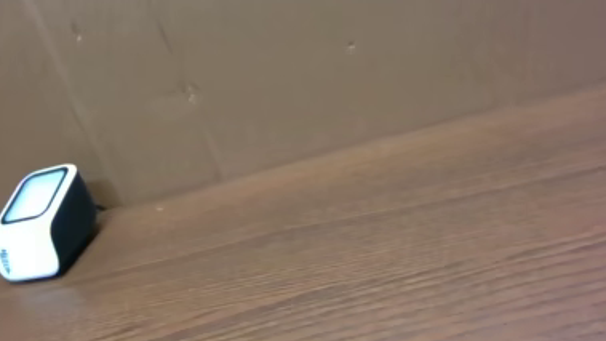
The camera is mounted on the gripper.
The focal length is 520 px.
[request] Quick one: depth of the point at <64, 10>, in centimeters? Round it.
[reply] Around 57 centimeters.
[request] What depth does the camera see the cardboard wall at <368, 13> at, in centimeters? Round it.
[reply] Around 57 centimeters.
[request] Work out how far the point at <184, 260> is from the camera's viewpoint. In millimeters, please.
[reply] Around 504 millimeters.
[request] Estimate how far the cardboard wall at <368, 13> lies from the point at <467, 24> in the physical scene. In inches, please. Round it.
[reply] Around 4 inches.
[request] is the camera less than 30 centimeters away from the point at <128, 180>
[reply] No.
